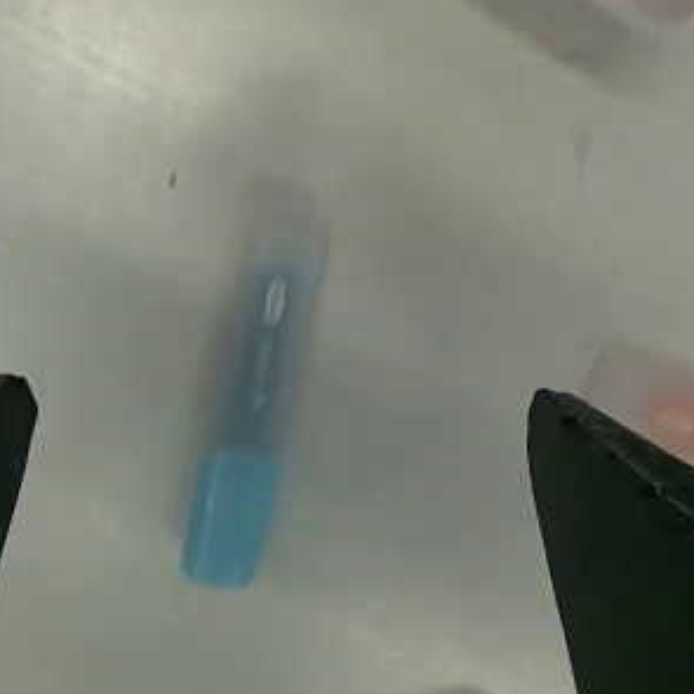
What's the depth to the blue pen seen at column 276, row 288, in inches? 10.8
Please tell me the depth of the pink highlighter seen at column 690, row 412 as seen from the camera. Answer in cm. 29.5
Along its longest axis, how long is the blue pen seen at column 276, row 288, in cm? 12.3
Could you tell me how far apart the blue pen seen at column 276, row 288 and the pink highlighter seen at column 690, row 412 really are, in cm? 13.9
